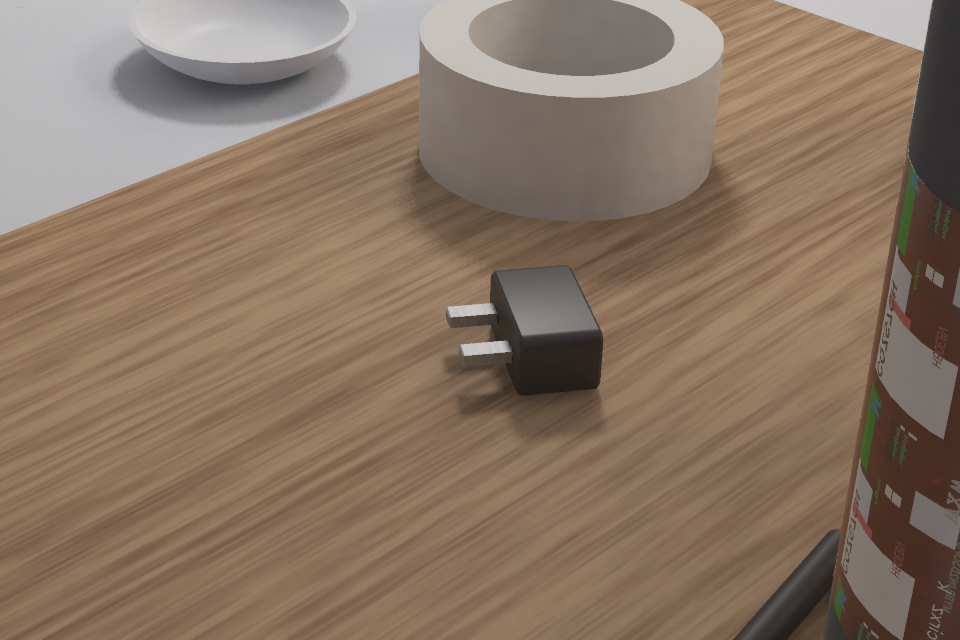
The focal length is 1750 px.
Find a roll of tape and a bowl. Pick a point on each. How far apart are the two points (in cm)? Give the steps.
Roll of tape: pixel (564, 120), depth: about 60.2 cm
Bowl: pixel (242, 36), depth: about 74.8 cm
Difference across the image: about 14.1 cm
Depth difference = 74.8 - 60.2 = 14.6 cm
Distance = sqrt(difference across the image^2 + depth difference^2) = sqrt(14.1^2 + 14.6^2) = 20.3 cm
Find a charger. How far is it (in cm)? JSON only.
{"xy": [536, 331], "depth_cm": 52.1}
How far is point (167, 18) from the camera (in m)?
0.742
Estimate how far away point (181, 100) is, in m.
0.702
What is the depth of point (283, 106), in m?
0.700
